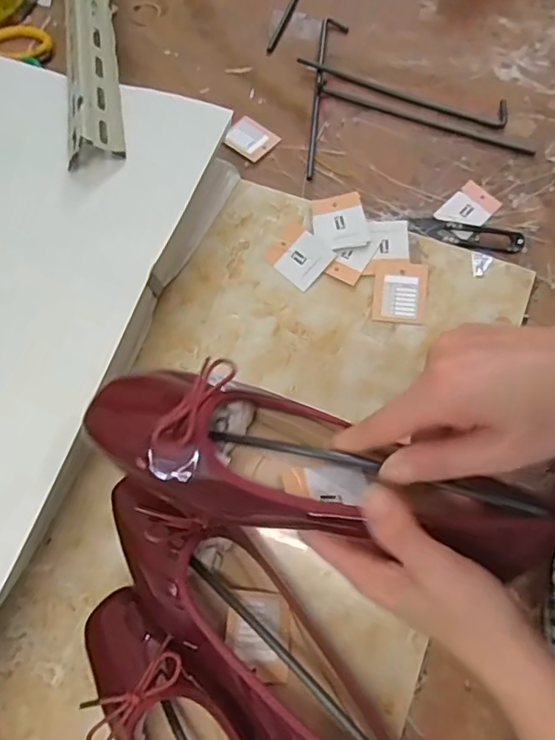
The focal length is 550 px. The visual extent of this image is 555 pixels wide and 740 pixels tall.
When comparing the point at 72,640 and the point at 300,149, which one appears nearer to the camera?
the point at 72,640

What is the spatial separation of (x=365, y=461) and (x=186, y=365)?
0.21 meters

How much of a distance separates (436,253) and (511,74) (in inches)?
9.22

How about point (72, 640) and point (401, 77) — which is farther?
point (401, 77)

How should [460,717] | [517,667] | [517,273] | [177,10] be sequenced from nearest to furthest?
[517,667]
[460,717]
[517,273]
[177,10]

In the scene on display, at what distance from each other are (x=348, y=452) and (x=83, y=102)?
0.34m

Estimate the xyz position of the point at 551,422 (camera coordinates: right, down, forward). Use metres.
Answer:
(0.120, 0.022, 0.231)

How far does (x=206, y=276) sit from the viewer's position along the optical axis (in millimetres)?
474

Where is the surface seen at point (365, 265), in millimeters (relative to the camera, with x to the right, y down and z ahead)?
(76, -90, 459)

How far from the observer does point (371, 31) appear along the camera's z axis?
0.55m

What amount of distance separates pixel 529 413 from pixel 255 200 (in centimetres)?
33.7

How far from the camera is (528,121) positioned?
0.49m

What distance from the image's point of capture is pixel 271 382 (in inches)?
17.39

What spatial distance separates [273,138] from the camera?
516 mm

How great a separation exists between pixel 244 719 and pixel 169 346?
268mm

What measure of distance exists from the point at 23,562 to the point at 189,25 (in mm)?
547

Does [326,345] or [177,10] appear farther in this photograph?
[177,10]

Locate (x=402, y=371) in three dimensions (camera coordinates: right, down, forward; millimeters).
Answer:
(102, 0, 433)

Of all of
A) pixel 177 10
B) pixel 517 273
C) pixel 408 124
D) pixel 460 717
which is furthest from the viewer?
pixel 177 10

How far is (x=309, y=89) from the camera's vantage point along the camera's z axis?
1.755 feet

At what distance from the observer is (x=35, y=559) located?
421 millimetres

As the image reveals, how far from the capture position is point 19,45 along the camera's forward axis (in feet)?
1.88

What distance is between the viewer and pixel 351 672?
0.38 meters
